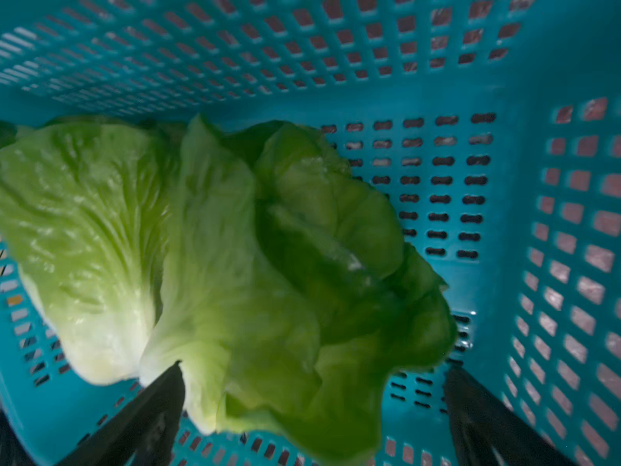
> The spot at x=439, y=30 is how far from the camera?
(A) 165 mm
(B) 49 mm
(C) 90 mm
(C)
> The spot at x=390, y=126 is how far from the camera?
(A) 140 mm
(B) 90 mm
(A)
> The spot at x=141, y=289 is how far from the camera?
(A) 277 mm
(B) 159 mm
(B)
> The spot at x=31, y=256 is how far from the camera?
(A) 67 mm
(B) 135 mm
(B)
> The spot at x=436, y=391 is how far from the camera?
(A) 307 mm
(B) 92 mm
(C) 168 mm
(C)
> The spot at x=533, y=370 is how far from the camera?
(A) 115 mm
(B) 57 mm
(A)
